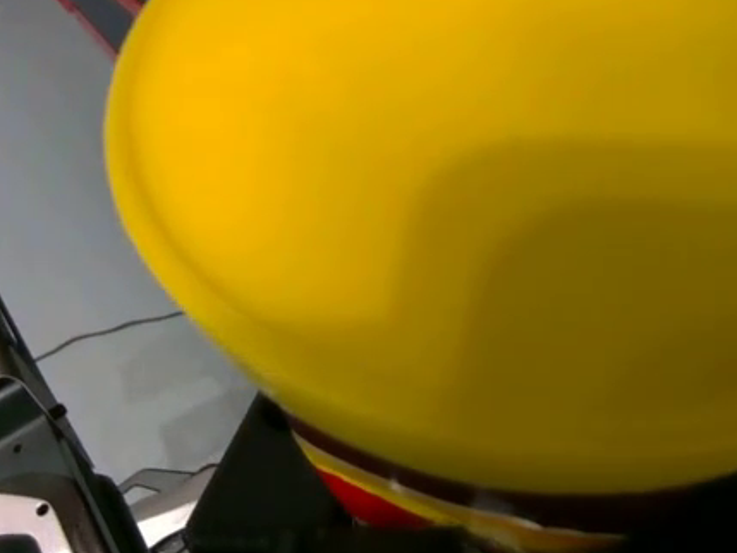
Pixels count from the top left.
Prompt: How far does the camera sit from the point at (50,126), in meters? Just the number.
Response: 1.616

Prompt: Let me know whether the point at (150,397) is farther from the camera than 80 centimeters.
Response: yep

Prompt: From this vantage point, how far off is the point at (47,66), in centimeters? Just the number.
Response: 170.3

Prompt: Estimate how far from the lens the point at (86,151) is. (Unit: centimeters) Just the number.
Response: 156.6

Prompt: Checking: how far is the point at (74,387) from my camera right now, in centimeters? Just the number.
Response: 132.3

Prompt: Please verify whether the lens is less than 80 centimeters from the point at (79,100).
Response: nope

